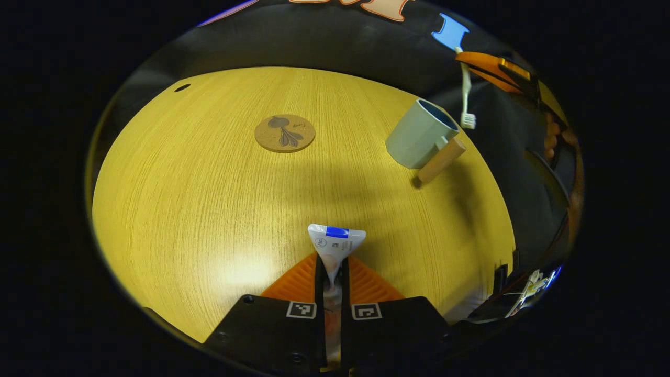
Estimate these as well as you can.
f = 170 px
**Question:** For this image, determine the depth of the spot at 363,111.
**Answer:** 0.303 meters.

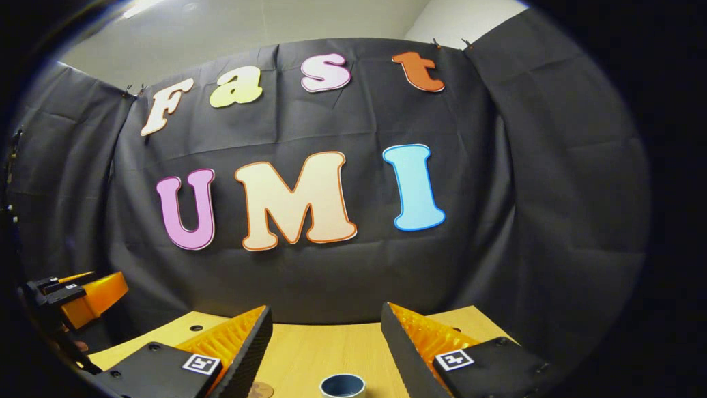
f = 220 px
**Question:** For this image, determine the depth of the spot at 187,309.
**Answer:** 0.574 meters.

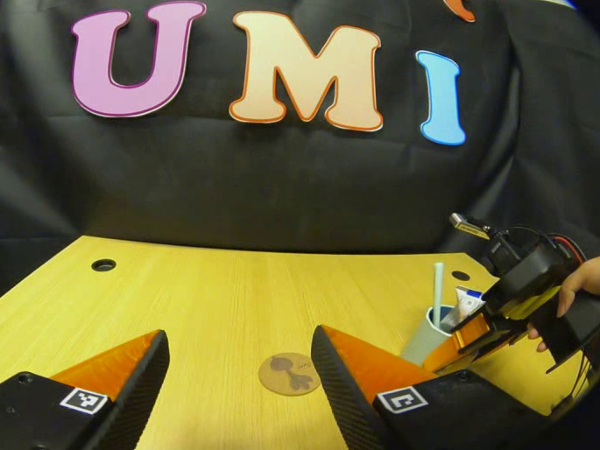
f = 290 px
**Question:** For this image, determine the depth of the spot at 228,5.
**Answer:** 0.404 meters.

